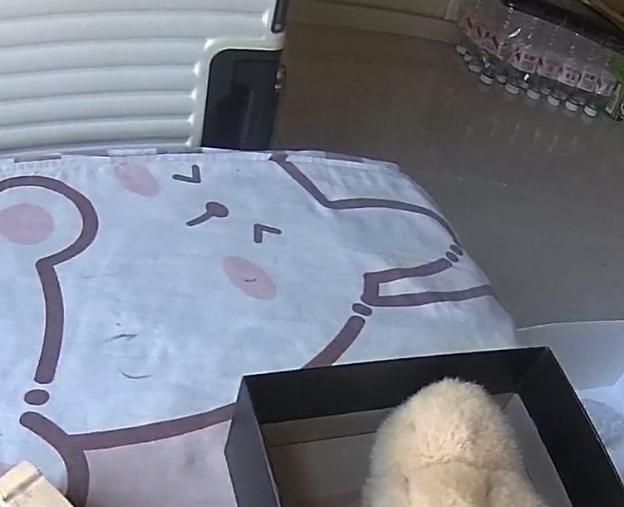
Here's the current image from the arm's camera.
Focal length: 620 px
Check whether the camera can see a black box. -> yes
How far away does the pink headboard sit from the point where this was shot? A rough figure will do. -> I can't find the pink headboard in this picture.
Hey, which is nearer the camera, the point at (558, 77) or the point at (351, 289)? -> the point at (351, 289)
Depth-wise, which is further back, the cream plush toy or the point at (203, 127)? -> the point at (203, 127)
